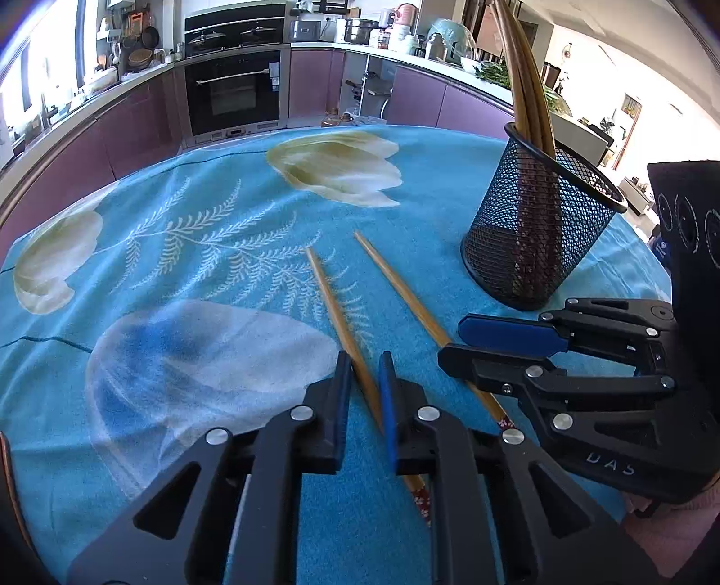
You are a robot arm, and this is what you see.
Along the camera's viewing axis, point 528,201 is 12.8 centimetres out.
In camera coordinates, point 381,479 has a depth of 9.7 centimetres.
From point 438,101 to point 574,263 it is 102.9 centimetres.
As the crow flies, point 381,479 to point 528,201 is 15.7 centimetres.
